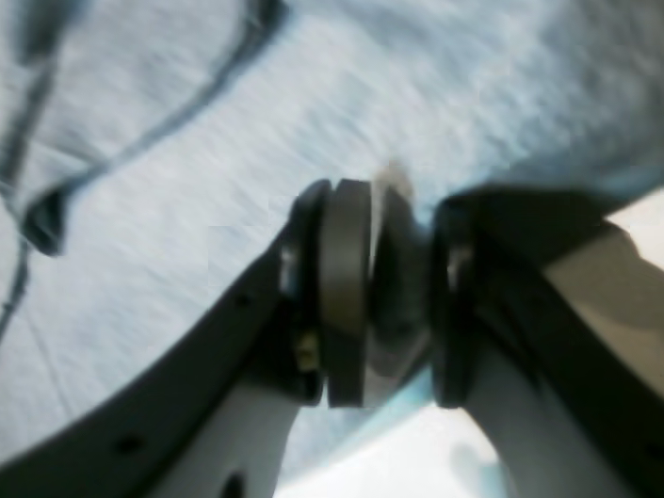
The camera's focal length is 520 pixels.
nearest pick (pixel x=659, y=126, pixel x=71, y=222): pixel x=659, y=126
lens-to-pixel x=347, y=292 distance: 3.5 inches
z offset pixel x=334, y=284 from pixel x=647, y=410: 1.2 inches
depth reading for pixel x=652, y=148: 3.7 inches
direct distance pixel x=146, y=490–pixel x=347, y=292: 1.8 inches
camera range to pixel x=146, y=490: 2.1 inches
3D dist pixel x=647, y=410 to pixel x=71, y=222: 9.8 inches
